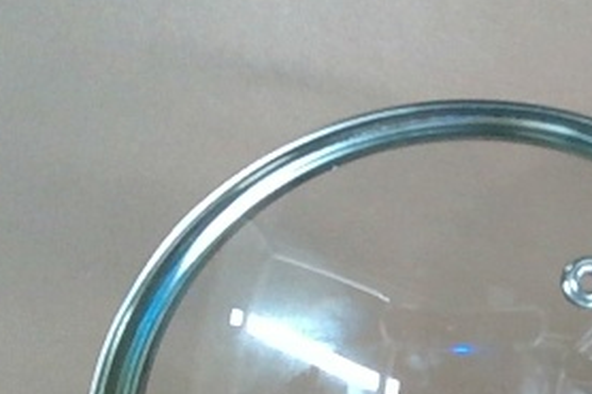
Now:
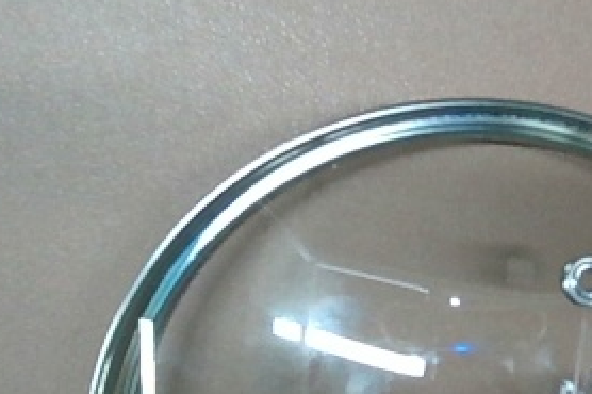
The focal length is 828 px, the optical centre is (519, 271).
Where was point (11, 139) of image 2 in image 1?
[154, 158]
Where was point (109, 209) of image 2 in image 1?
[199, 199]
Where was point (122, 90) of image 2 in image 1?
[210, 139]
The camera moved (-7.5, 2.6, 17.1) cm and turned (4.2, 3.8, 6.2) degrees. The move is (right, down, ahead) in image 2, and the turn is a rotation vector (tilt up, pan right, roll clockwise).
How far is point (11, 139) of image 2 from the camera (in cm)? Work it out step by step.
Same point in image 1: (154, 158)
Lens distortion: too large to triangulate
Depth by eye ≈ 18.9 cm
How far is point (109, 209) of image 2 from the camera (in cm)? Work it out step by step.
Same point in image 1: (199, 199)
Lens distortion: small
Without the rotation = (199, 199) rotated by (-4.2, -3.8, -6.2) degrees = (132, 297)
Parallax in y = 297 − 209 = 88 px
Pixels from centre = 297 − 271 = 26 px
Depth = (focal length × move down − pixels from centre × move ahead) ÷ parallax = (828 × 2.6 − 26 × 17.1) ÷ 88 = (2152.8 − 444.6) ÷ 88 = 1708.2 ÷ 88 = 19.4 cm
